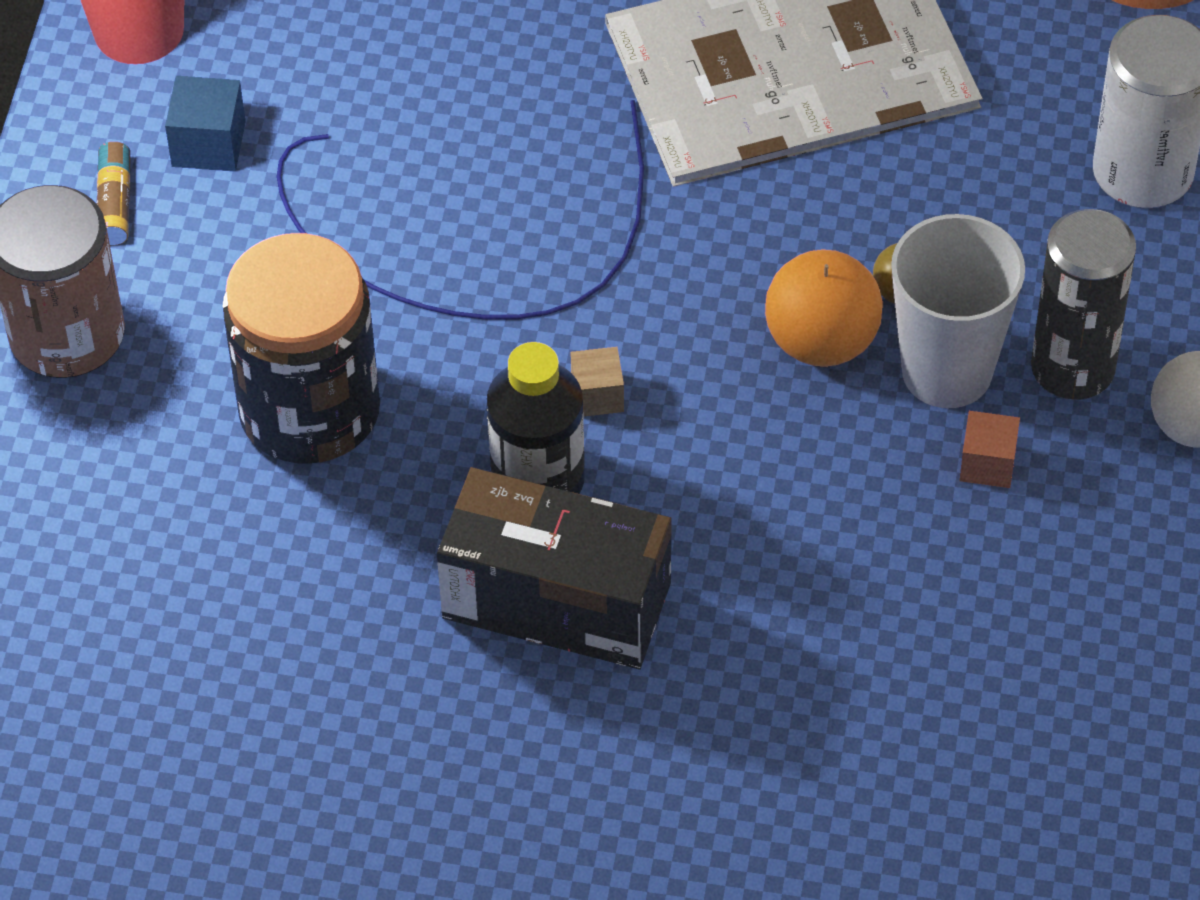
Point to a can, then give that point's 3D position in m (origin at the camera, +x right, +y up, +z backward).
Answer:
(58, 282), at (-0.330, 0.102, -2.386)

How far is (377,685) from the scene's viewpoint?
2341mm

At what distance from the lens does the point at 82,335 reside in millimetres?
2436

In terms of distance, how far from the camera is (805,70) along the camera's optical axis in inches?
102.09

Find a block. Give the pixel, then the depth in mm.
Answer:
(989, 449), 2394 mm

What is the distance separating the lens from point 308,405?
7.789 ft

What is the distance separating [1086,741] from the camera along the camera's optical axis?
7.592ft

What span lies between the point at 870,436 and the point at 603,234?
230 mm

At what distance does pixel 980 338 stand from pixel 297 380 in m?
0.414

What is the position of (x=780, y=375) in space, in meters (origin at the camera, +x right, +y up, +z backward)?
(0.114, 0.047, -2.466)

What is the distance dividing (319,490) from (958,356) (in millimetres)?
402

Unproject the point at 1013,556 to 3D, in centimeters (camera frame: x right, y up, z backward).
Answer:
(25.2, -6.5, -238.8)

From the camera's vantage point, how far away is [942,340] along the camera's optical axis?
2378mm

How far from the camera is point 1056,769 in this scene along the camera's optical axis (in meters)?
2.304

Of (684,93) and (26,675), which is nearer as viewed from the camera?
(26,675)

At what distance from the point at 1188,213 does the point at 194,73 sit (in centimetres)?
66.2

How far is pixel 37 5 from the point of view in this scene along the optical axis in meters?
3.853

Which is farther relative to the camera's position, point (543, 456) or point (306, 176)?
point (306, 176)
